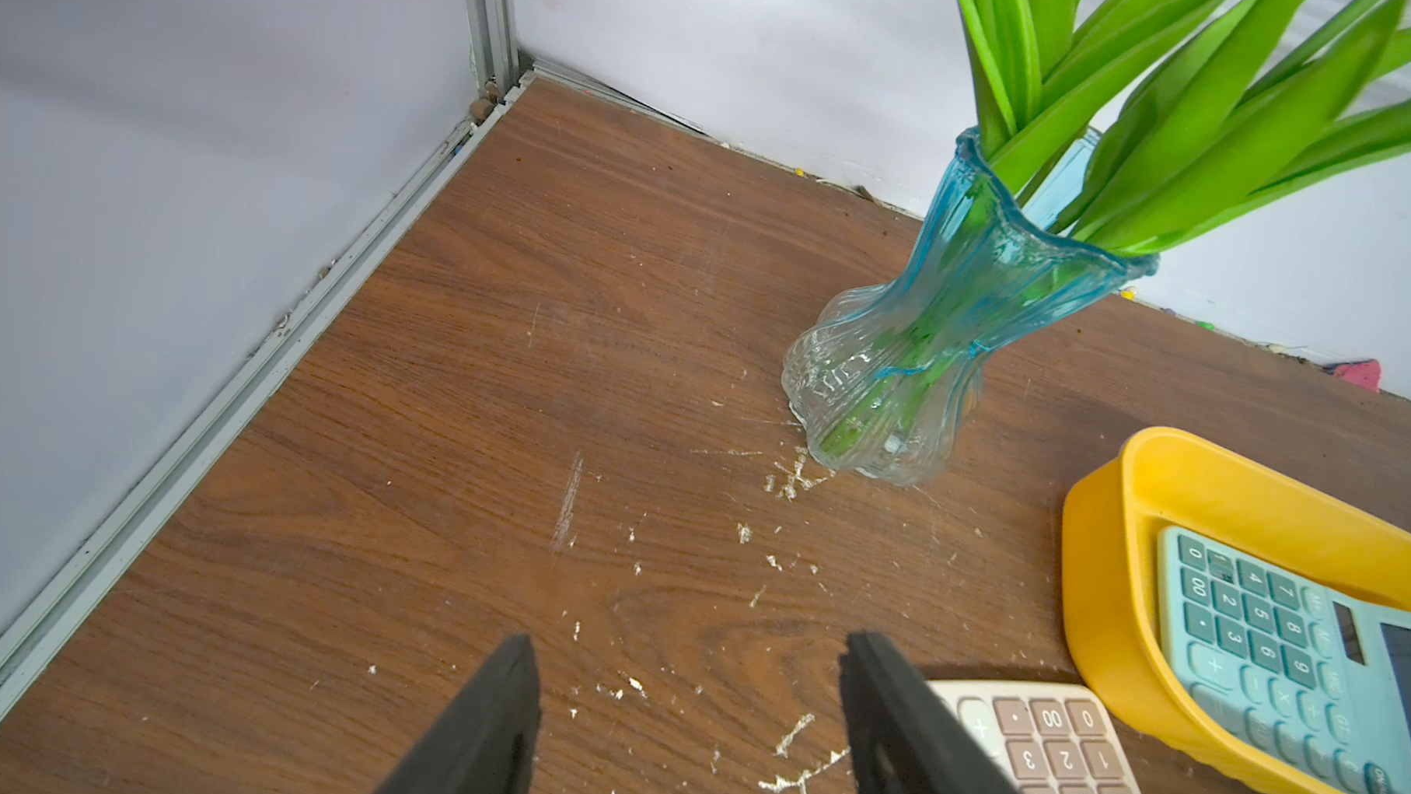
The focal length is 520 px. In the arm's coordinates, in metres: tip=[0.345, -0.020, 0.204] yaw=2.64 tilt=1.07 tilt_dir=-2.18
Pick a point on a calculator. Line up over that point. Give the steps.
Calculator: pixel (1045, 731)
Where the gripper would land: (607, 710)
Offset right in the image ≈ 0.221 m
Offset up in the image ≈ -0.008 m
Image right, in the arm's axes = (cos(yaw), sin(yaw)) = (cos(2.64), sin(2.64)) = (-0.877, 0.481)
Image up, in the arm's axes = (-sin(yaw), cos(yaw)) = (-0.481, -0.877)
Move = offset right × image right + offset up × image up = 0.221 × (-0.877, 0.481) + (-0.008) × (-0.481, -0.877) = (-0.190, 0.113) m
New position = tip + move = (0.345, -0.020) + (-0.190, 0.113) = (0.155, 0.093) m
Distance to move = √((-0.190)² + 0.113²) = 0.221 m
Lined up already (within 0.02 m)? 0.221 ≥ 0.02, so no
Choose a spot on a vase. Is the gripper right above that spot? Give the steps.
Vase: pixel (884, 372)
Where the gripper would land: (607, 710)
Offset right in the image ≈ 0.128 m
Offset up in the image ≈ 0.141 m
Image right, in the arm's axes = (cos(yaw), sin(yaw)) = (cos(2.64), sin(2.64)) = (-0.877, 0.481)
Image up, in the arm's axes = (-sin(yaw), cos(yaw)) = (-0.481, -0.877)
Move = offset right × image right + offset up × image up = 0.128 × (-0.877, 0.481) + 0.141 × (-0.481, -0.877) = (-0.180, -0.062) m
New position = tip + move = (0.345, -0.020) + (-0.180, -0.062) = (0.165, -0.082) m
Distance to move = √((-0.180)² + (-0.062)²) = 0.190 m
Lined up (within 0.02 m)? 0.190 ≥ 0.02, so no
